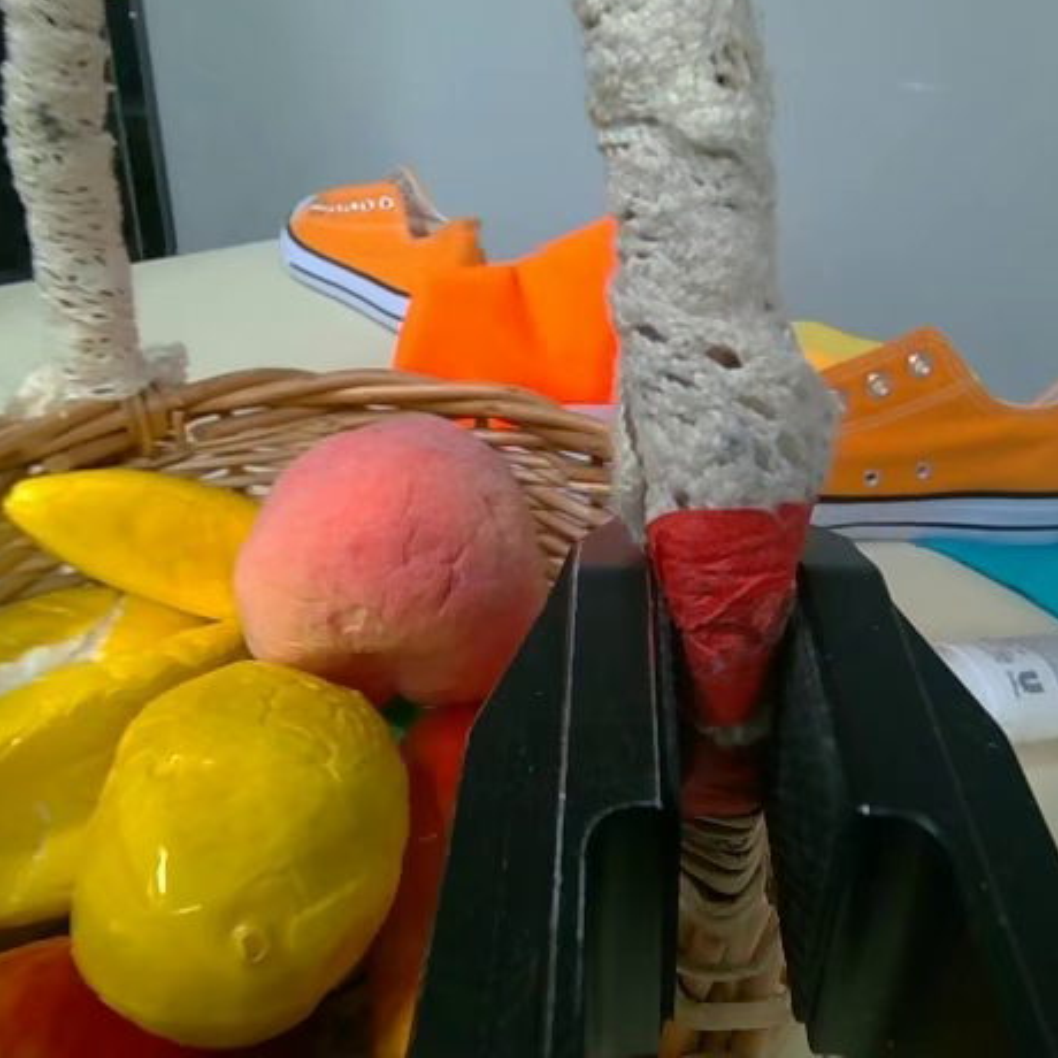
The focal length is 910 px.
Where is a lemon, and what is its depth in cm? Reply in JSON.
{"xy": [235, 886], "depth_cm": 12.4}
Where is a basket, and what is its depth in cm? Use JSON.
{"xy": [231, 431], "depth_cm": 22.9}
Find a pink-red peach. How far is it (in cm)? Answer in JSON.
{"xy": [387, 576], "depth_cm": 16.9}
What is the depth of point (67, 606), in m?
0.205
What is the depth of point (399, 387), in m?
0.224
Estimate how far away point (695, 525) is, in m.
0.070
